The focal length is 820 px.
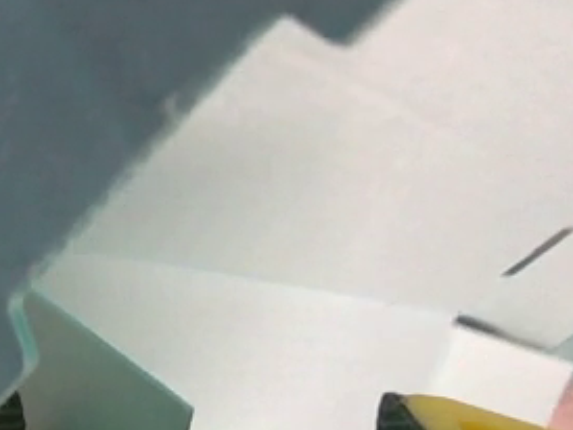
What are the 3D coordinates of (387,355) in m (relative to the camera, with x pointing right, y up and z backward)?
(0.024, -0.034, -0.209)

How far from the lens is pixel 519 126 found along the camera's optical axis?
0.555ft

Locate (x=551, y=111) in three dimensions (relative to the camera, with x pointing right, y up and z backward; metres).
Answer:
(0.053, 0.021, -0.169)

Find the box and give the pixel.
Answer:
(358, 138)

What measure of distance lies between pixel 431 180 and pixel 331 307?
0.038 metres

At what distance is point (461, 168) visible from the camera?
17.4 cm

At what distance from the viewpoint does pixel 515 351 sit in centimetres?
24.1

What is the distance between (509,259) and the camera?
0.703ft

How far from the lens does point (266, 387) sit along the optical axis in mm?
181

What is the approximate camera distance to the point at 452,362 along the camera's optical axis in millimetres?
228

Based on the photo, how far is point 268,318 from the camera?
17.6 centimetres

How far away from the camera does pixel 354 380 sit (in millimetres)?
203
